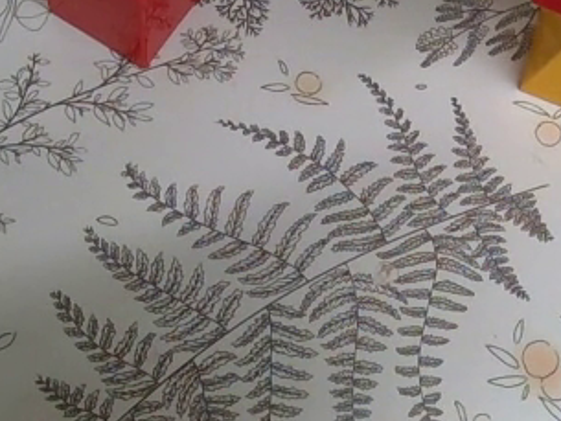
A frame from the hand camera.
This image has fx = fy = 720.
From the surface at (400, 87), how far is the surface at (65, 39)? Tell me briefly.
About 0.10 m.
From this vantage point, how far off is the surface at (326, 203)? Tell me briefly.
0.20 m.
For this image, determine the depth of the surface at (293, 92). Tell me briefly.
Roughly 0.20 m from the viewpoint.
